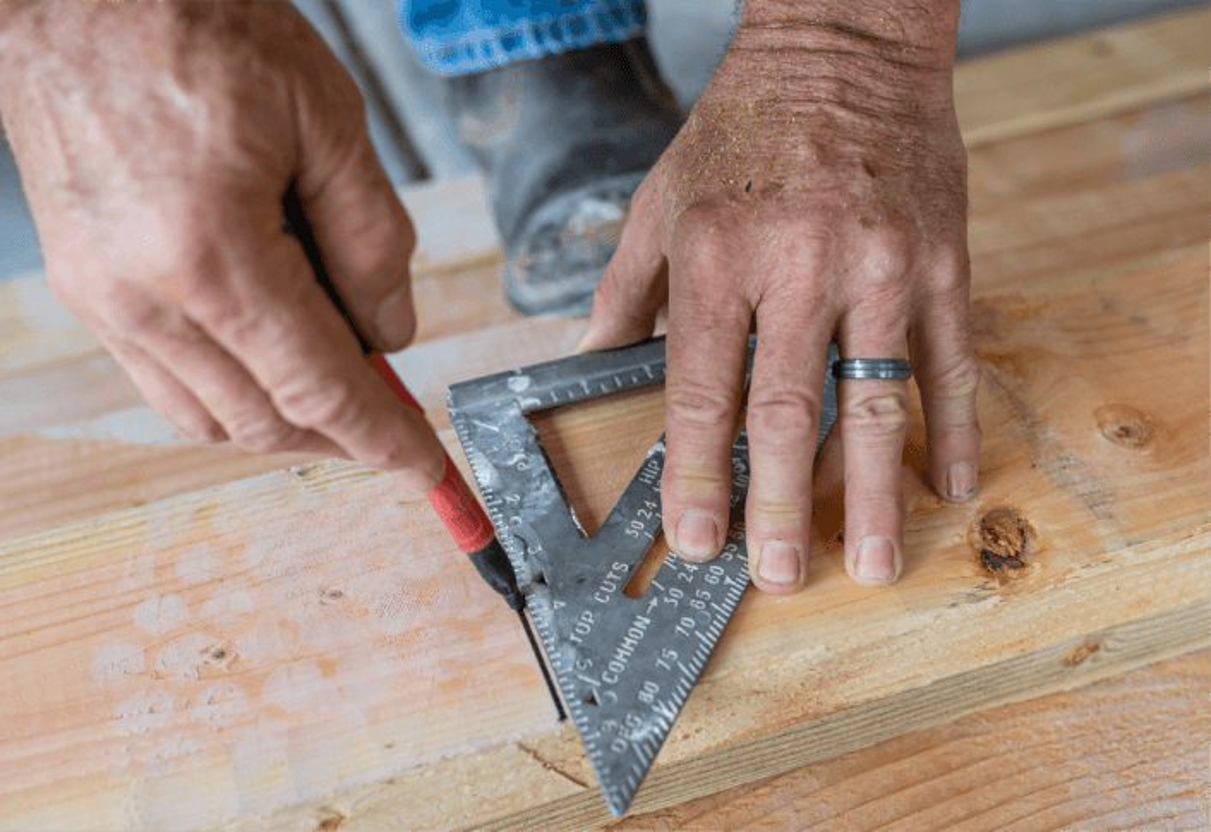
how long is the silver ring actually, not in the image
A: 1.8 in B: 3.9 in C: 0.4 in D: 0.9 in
D
